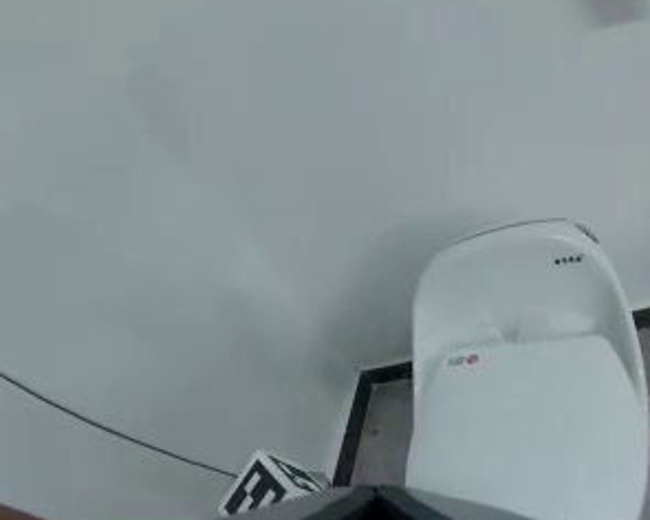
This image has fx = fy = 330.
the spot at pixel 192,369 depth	73.5 cm.
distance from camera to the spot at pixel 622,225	65.1 cm.
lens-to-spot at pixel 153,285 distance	74.0 cm.
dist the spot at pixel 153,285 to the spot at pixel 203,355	20.3 cm.
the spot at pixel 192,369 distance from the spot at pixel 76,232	38.9 cm.
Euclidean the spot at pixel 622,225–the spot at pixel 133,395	119.1 cm.
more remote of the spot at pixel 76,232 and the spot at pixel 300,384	The spot at pixel 300,384.
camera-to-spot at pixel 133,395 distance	60.3 cm.
